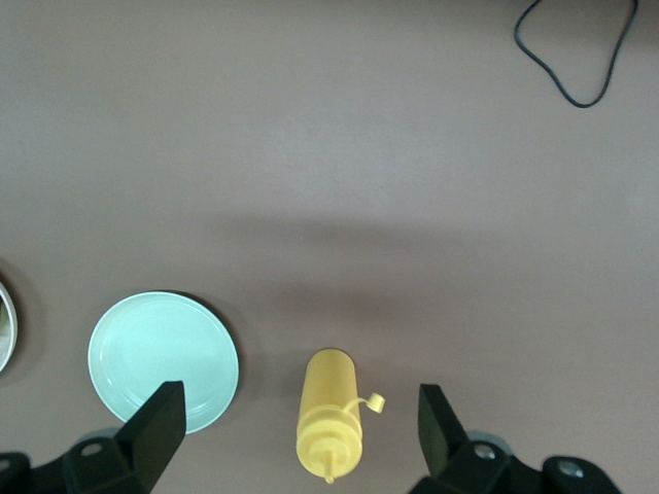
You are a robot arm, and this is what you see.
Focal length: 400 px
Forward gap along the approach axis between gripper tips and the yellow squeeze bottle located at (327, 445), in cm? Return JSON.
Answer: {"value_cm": 18.1}
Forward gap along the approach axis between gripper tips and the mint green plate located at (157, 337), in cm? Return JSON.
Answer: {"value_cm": 35.3}
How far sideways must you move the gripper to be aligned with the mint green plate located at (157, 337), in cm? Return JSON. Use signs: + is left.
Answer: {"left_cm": 21.7}
